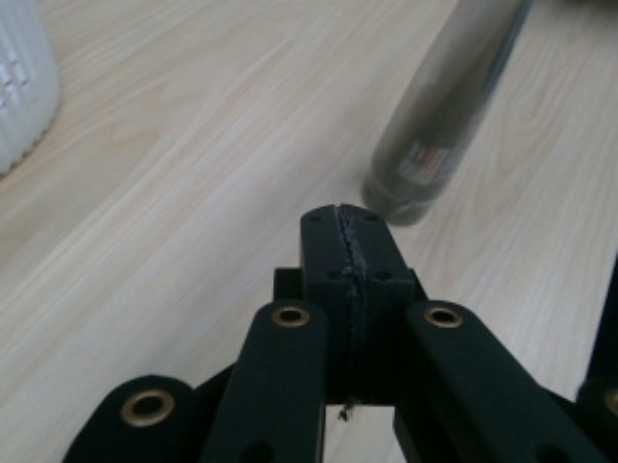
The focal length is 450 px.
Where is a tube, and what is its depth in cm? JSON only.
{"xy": [452, 96], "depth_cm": 16.2}
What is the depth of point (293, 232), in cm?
22.0
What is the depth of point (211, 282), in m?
0.20
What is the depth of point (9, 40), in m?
0.18
